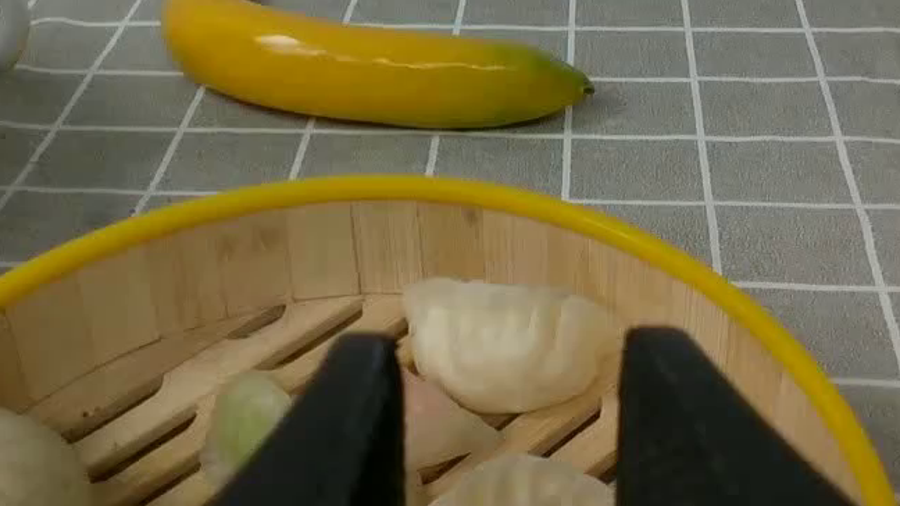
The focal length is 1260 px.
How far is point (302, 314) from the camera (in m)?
0.34
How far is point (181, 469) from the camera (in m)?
0.30
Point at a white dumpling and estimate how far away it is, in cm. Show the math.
Pixel: (510, 341)
Edge pixels: (410, 340), (602, 357)
Span in the image = √((602 − 410)² + (357 − 340)²) = 193 px
Actual span ≈ 4.8 cm
Distance from the camera = focal length × actual span ÷ span in the image = 1260 × 4.8 ÷ 193 = 31.3 cm
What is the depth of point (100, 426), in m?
0.32
